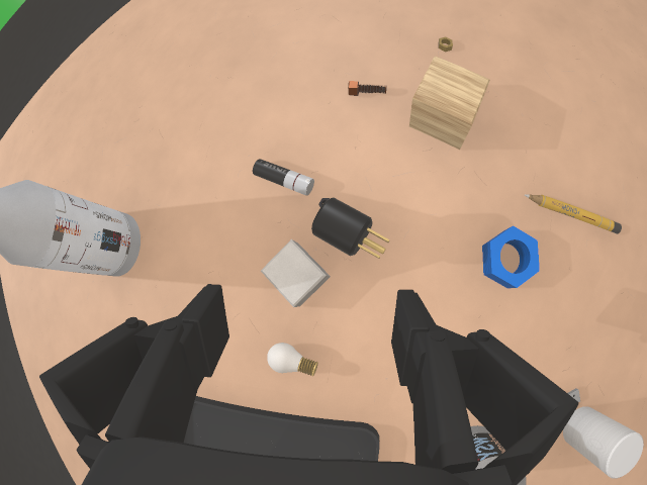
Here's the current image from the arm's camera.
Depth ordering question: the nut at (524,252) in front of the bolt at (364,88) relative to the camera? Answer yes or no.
yes
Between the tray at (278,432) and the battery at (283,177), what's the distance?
0.204 metres
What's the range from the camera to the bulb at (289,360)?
0.226 metres
